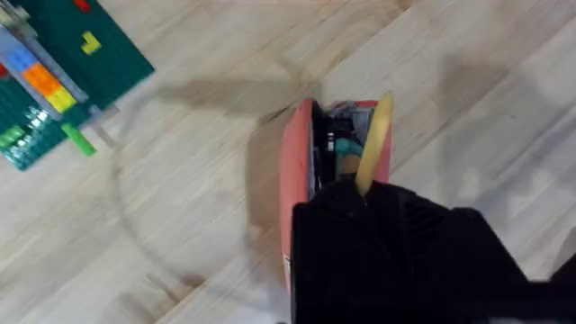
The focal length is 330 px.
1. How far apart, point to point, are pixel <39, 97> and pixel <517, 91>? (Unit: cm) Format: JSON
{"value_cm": 49.9}
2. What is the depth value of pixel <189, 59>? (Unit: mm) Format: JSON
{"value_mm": 337}
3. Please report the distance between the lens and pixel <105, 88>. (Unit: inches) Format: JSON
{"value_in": 12.7}
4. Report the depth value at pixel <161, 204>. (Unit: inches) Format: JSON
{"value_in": 13.3}
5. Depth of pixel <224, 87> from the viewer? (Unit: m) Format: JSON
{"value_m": 0.344}
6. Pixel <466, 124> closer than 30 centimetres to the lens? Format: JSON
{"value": false}
